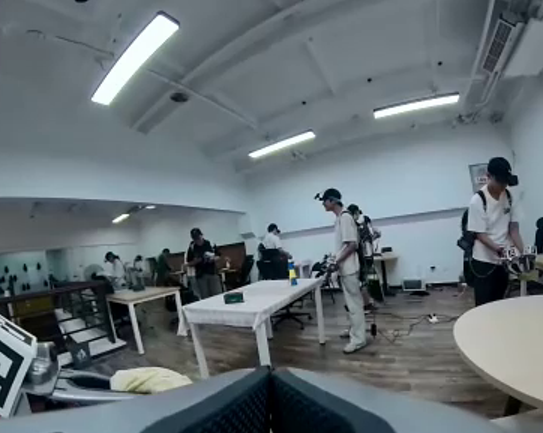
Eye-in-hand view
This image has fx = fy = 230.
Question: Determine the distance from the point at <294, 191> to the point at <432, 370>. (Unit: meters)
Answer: The distance separating the point at <294, 191> and the point at <432, 370> is roughly 4.890 meters.

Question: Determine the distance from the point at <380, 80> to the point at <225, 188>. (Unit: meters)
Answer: The distance separating the point at <380, 80> and the point at <225, 188> is roughly 4.067 meters.

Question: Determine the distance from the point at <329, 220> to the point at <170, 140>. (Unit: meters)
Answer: The distance separating the point at <329, 220> and the point at <170, 140> is roughly 3.978 meters.

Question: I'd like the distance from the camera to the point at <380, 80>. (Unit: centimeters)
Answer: The z-distance from the camera to the point at <380, 80> is 340.5 centimeters.

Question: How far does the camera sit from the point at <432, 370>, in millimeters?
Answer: The point at <432, 370> is at a depth of 1403 millimeters.

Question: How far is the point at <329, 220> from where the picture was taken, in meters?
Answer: The estimated depth of the point at <329, 220> from the camera is 5.368 meters.

